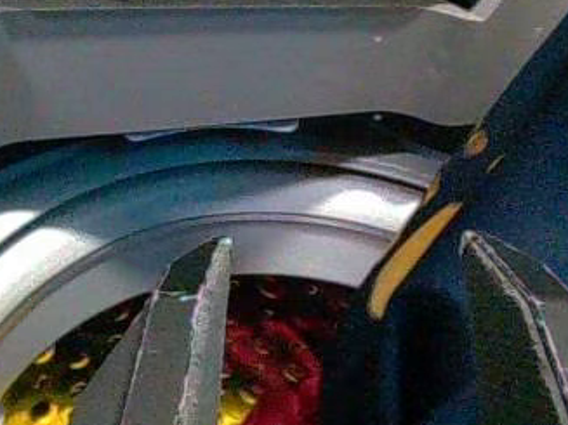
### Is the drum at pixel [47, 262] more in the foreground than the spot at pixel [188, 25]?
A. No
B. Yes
A

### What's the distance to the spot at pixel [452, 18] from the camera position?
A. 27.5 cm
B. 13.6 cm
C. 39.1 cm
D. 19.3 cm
C

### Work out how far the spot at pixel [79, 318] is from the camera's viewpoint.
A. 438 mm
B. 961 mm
A

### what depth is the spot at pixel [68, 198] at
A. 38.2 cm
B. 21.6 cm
A

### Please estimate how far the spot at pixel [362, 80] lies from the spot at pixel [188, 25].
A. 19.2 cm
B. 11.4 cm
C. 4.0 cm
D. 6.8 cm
B

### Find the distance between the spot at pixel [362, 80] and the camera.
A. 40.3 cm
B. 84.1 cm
A

